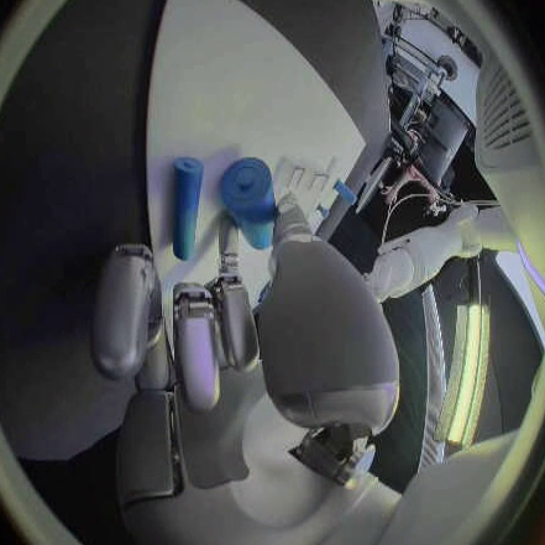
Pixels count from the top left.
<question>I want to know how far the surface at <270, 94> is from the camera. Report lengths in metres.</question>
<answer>Close to 0.078 m.</answer>
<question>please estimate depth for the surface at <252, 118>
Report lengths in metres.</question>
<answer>Roughly 0.082 m from the viewpoint.</answer>
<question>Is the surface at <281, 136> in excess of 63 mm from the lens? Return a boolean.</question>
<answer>true</answer>
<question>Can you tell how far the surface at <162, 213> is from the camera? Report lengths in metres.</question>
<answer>It's about 0.078 m away.</answer>
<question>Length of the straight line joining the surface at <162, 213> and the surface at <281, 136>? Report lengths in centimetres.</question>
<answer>Looks like 9.4 cm.</answer>
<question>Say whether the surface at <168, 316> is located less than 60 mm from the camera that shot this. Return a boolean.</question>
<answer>false</answer>
